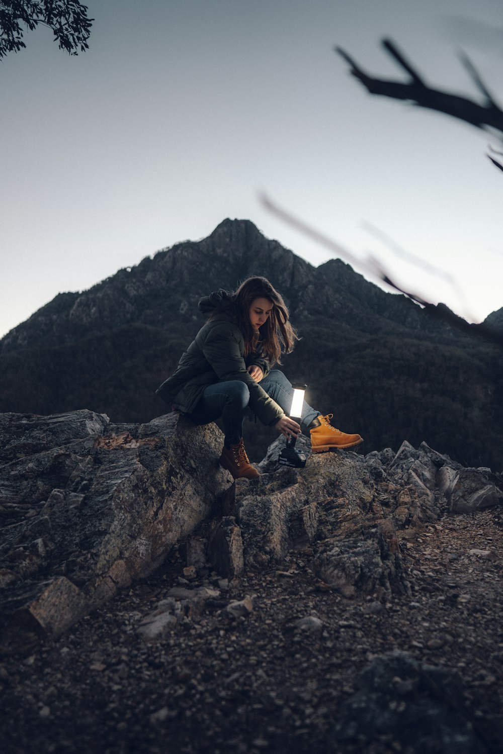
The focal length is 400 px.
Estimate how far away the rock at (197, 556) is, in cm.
362.8
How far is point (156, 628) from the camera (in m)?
2.660
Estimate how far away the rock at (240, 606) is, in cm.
283.0
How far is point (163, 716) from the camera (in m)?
1.933
